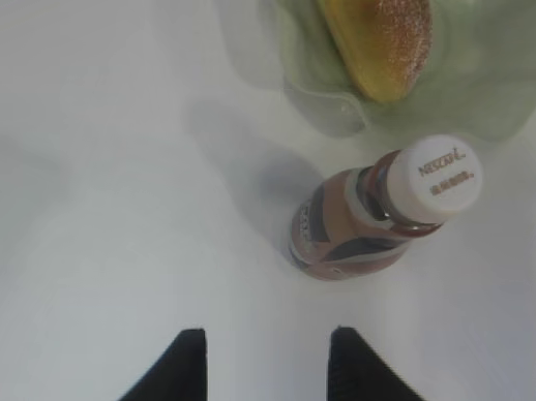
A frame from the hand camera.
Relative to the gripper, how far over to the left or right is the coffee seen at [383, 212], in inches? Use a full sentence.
The sideways correction needed to align the end effector with the coffee seen at [383, 212] is 1.9 inches to the right.

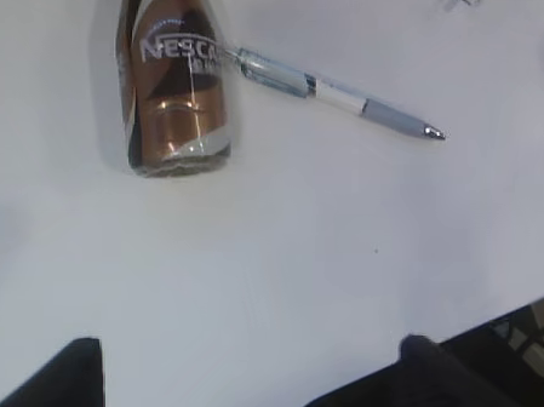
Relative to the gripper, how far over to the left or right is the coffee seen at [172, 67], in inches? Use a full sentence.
The sideways correction needed to align the end effector with the coffee seen at [172, 67] is 1.5 inches to the left.

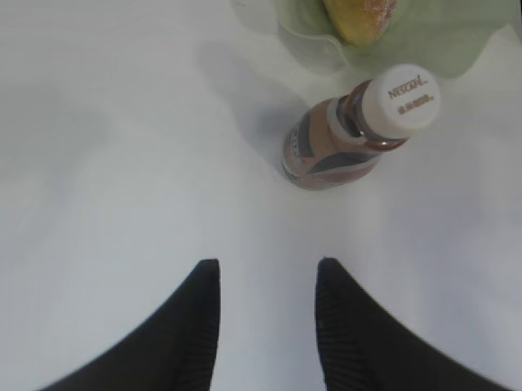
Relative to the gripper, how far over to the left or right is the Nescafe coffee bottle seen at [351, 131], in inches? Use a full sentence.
The sideways correction needed to align the end effector with the Nescafe coffee bottle seen at [351, 131] is 1.8 inches to the right.

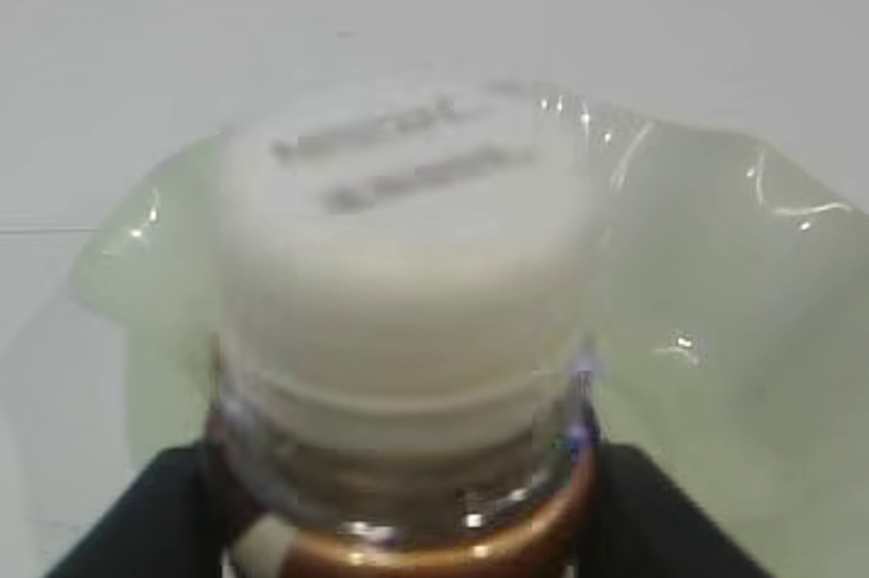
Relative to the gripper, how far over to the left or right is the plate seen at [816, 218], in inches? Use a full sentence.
The sideways correction needed to align the end effector with the plate seen at [816, 218] is 4.7 inches to the right.

